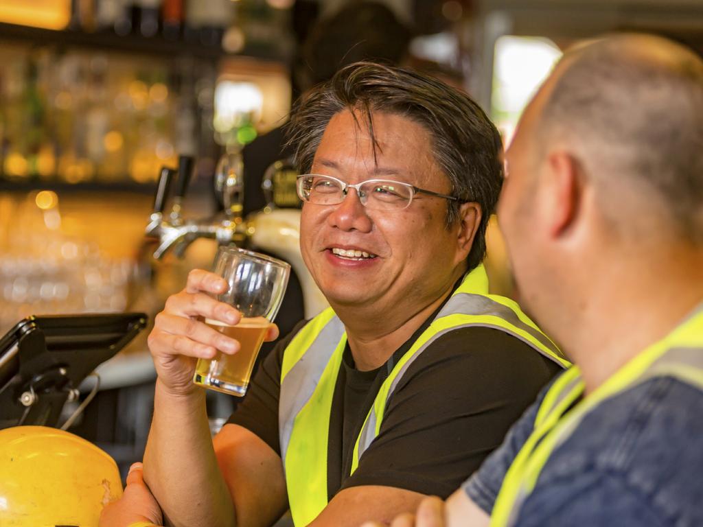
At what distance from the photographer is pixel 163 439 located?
63.3 inches

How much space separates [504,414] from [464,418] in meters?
0.06

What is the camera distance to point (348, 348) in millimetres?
1762

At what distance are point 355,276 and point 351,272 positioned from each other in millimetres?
12

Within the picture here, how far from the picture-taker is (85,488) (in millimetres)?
1428

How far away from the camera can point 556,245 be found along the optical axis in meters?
0.84

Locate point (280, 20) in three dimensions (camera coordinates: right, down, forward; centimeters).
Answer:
(-37, -125, 487)

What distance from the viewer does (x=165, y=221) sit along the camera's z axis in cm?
200

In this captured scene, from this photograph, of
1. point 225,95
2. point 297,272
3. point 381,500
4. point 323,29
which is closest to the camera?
point 381,500

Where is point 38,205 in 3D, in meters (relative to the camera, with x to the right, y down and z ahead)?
(-1.41, -0.26, 4.25)

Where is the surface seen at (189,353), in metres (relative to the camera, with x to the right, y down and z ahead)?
(-0.24, 0.13, 1.42)

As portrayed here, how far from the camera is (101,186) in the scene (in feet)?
14.0

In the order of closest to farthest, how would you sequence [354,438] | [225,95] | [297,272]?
[354,438], [297,272], [225,95]

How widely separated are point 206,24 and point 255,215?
268 centimetres

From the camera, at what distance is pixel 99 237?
183 inches

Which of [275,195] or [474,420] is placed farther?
[275,195]

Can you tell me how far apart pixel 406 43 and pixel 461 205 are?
1.55m

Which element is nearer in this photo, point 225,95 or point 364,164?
point 364,164

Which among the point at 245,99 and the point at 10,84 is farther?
the point at 245,99

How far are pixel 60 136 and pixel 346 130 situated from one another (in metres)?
2.96

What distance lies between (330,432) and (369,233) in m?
0.36

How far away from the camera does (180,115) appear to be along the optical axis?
15.2ft

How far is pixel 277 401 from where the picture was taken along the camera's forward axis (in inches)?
73.4
